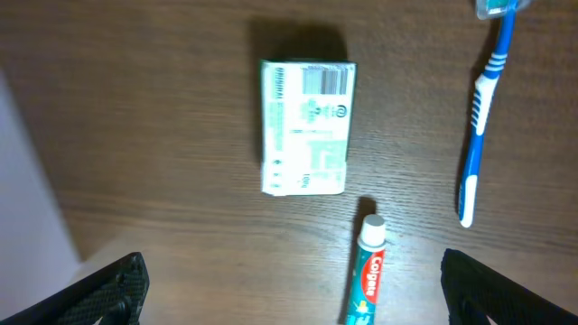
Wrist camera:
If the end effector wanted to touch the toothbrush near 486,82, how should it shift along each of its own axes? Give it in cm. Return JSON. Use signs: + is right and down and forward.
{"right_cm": 12.7, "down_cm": -4.0, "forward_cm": 11.8}
